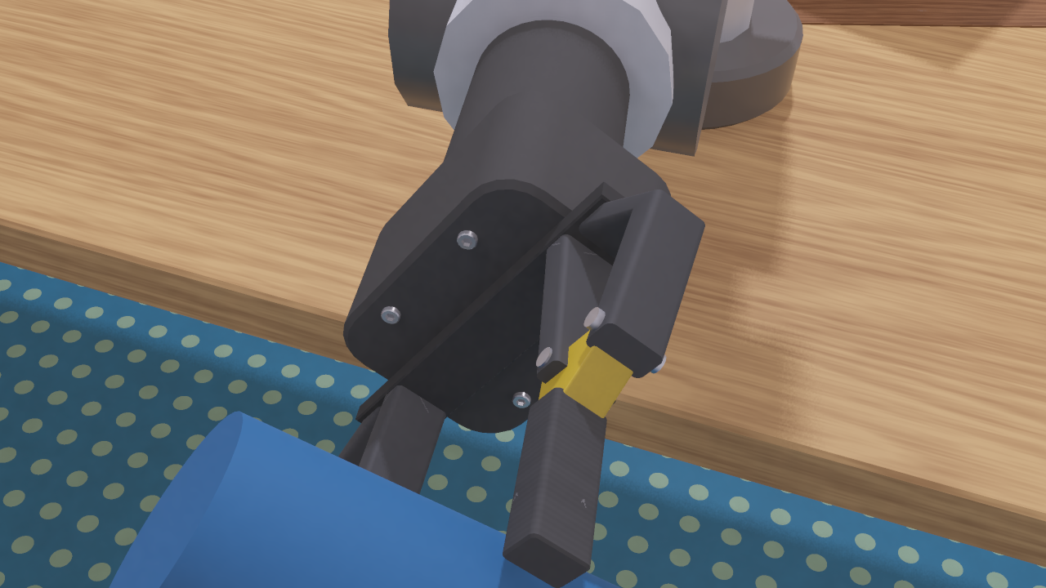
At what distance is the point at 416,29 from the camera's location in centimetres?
39.4

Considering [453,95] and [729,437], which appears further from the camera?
[729,437]

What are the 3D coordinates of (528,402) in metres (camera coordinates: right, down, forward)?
(0.001, 0.029, 0.301)

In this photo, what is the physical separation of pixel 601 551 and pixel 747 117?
3.331 feet

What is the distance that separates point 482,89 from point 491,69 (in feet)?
0.035

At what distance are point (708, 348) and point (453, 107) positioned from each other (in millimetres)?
156

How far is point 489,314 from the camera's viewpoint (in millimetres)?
276

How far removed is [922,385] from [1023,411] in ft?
0.130

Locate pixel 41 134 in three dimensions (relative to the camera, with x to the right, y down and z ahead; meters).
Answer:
(-0.239, -0.079, 0.557)

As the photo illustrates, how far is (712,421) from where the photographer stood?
437mm

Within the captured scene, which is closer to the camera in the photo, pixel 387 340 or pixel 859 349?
pixel 387 340

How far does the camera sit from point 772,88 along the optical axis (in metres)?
0.584

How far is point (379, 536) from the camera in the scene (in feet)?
0.624

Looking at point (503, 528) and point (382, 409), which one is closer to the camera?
point (382, 409)

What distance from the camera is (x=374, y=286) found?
0.289 metres

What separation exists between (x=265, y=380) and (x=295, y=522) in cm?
156.2

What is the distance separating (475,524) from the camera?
0.212m

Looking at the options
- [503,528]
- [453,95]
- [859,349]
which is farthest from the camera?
[503,528]

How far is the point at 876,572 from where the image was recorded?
1.496 metres

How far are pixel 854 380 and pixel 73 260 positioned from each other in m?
0.346

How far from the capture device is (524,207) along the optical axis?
26.1cm

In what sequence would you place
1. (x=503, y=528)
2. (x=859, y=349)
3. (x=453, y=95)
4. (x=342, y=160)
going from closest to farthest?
(x=453, y=95), (x=859, y=349), (x=342, y=160), (x=503, y=528)

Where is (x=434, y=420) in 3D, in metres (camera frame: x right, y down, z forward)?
(-0.024, 0.034, 0.298)
